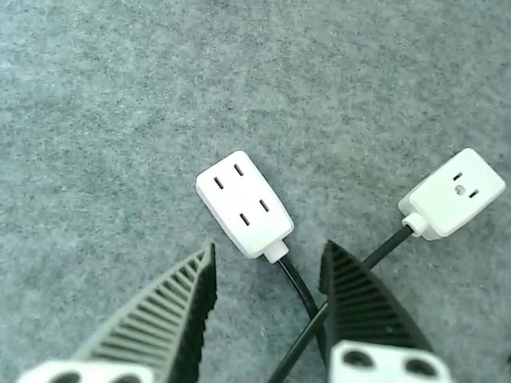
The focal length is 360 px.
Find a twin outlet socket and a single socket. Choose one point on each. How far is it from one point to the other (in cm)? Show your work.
Twin outlet socket: pixel (243, 203), depth ~ 14.6 cm
Single socket: pixel (454, 194), depth ~ 15.9 cm
Difference across the image ~ 9.2 cm
Depth difference = 15.9 - 14.6 = 1.3 cm
Straight-line distance = sqrt(difference across the image**2 + depth difference**2) = sqrt(9.2**2 + 1.3**2) = 9.3 cm
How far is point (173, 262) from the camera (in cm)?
15.0
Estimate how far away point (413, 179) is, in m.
0.17
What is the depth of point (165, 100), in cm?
16.9
